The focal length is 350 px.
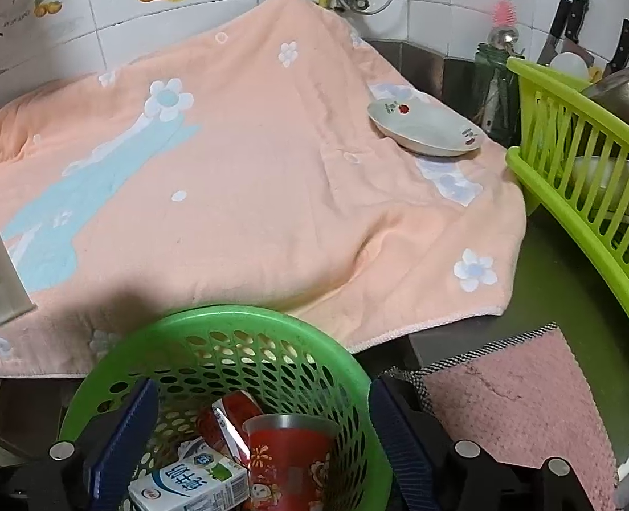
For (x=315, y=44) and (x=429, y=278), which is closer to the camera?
(x=429, y=278)

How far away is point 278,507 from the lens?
225mm

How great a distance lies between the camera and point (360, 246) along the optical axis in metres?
0.316

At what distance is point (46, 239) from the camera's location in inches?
13.62

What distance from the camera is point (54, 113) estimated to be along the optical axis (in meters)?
0.545

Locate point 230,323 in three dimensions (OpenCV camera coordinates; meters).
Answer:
(-0.077, 0.062, 0.312)

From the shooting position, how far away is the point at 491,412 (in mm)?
207

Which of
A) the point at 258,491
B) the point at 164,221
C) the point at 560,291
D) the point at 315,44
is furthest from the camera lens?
the point at 315,44

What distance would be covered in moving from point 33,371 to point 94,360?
0.091 meters

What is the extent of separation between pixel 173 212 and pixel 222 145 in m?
0.169

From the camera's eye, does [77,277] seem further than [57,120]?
No

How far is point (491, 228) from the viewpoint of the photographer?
1.040 ft

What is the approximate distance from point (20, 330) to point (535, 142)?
2.002ft

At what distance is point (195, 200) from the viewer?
1.265 ft

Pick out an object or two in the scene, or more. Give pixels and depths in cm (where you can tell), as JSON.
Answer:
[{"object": "milk carton", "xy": [188, 490], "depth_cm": 25.0}, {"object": "orange towel", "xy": [262, 176], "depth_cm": 41.7}, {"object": "green dish rack", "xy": [616, 239]}, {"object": "green basket", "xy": [126, 376]}, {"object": "red printed cup", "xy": [288, 478], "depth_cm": 23.9}, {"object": "white plate", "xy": [425, 128], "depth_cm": 53.7}]

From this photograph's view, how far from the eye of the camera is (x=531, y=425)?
0.196m

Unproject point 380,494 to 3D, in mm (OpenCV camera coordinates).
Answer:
(52, 161, 198)

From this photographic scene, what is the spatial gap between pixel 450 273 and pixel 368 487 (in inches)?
7.25
